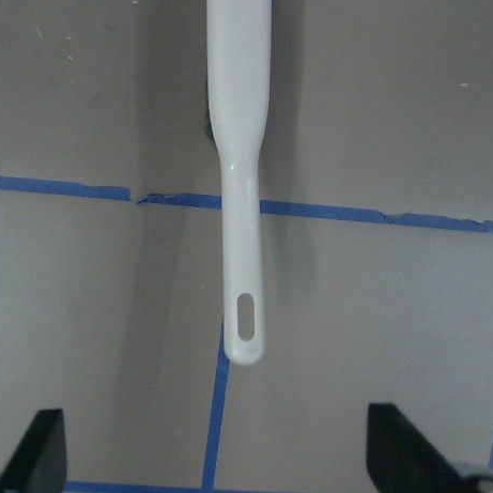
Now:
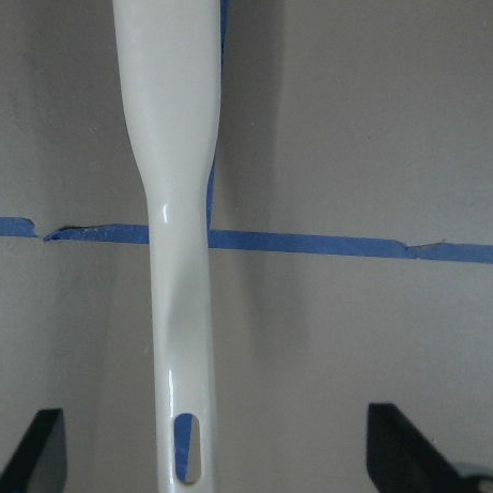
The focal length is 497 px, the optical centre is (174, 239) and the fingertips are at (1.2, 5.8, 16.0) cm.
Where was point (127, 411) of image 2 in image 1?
[186, 332]
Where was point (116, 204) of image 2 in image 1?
[187, 179]
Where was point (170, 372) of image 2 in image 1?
[236, 268]
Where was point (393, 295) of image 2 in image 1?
[376, 250]
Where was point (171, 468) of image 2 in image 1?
[236, 330]
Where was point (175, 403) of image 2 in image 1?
[239, 287]
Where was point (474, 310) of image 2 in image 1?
[433, 264]
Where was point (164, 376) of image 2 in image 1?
[231, 271]
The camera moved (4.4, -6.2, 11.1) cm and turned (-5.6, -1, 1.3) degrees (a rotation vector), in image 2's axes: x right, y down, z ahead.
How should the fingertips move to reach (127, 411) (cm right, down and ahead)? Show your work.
Match in image 1: (186, 332)
Lens distortion: small
Without the rotation = (186, 332) rotated by (5.6, 1, -1.3) degrees = (196, 282)
Parallax in y = 282 - 411 = -129 px
Pixels from centre = 282 - 239 = 43 px
Depth = (focal length * move down - pixels from centre * move ahead) / parallax = (497 * (-6.2) - 43 * 11.1) / (-129) = (-3081.4 - 477.3) / (-129) = -3558.7 / (-129) = 27.6 cm
Right of the camera = (x - centre x) * depth / focal length = (127 - 174) * 27.6 / 497 = -2.6 cm
Down from the camera = (y - centre y) * depth / focal length = (411 - 239) * 27.6 / 497 = 9.6 cm
From the fingertips = (right, down, depth) - fingertips = (-2.6, 9.6, 27.6) - (1.2, 5.8, 16.0) = (-3.8, 3.8, 11.6) cm
Between the fingers? no
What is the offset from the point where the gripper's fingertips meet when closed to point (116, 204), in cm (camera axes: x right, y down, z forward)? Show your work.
Match in image 1: (187, 179)
Lens distortion: small
Without the rotation = (187, 179) rotated by (5.6, 1, -1.3) degrees = (194, 129)
Parallax in x = 194 - 116 = 78 px
Pixels from centre = 194 - 174 = 20 px
Depth = (focal length * move right - pixels from centre * move ahead) / parallax = (497 * 4.4 - 20 * 11.1) / 78 = (2186.8 - 222) / 78 = 1964.8 / 78 = 25.2 cm
Right of the camera = (x - centre x) * depth / focal length = (116 - 174) * 25.2 / 497 = -2.9 cm
Down from the camera = (y - centre y) * depth / focal length = (204 - 239) * 25.2 / 497 = -1.8 cm
From the fingertips = (right, down, depth) - fingertips = (-2.9, -1.8, 25.2) - (1.2, 5.8, 16.0) = (-4.1, -7.6, 9.2) cm
Between the fingers? no
